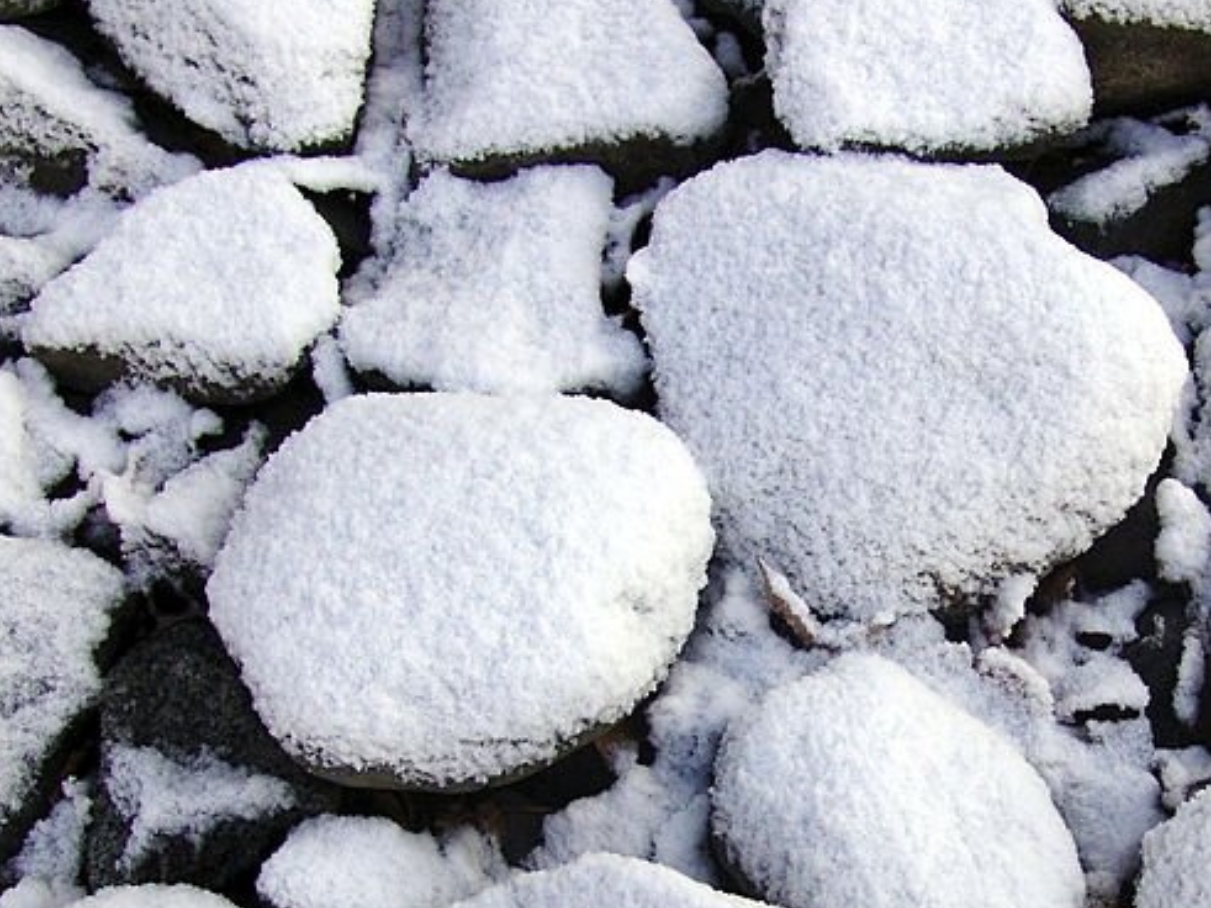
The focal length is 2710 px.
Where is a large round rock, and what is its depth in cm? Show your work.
Pixel: (462, 583)
Edge pixels: (230, 642), (704, 516)
Apparent size = sqrt((704 - 230)^2 + (642 - 516)^2) = 490 px
True size ≈ 17.5 cm
Distance = focal length * true size / apparent size = 2710 * 17.5 / 490 = 96.8 cm
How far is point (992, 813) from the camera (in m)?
0.966
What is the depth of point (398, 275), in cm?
107.3
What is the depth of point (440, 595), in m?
0.960
